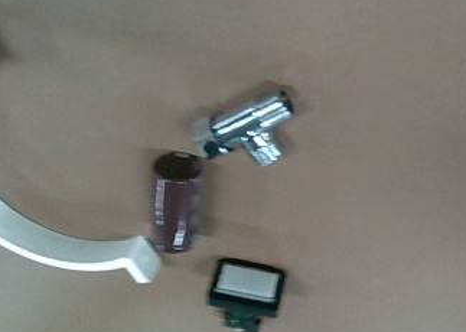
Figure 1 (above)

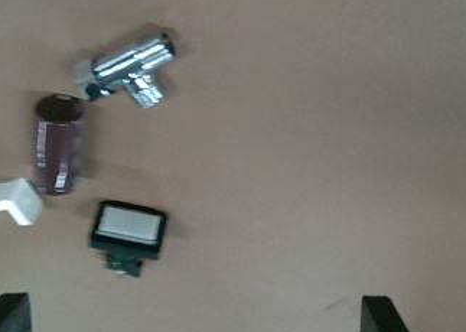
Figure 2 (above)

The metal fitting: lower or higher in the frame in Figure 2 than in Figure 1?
higher
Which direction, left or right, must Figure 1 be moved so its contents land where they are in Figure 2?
left
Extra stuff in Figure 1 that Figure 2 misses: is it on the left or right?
left
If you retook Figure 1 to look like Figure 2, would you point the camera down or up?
down
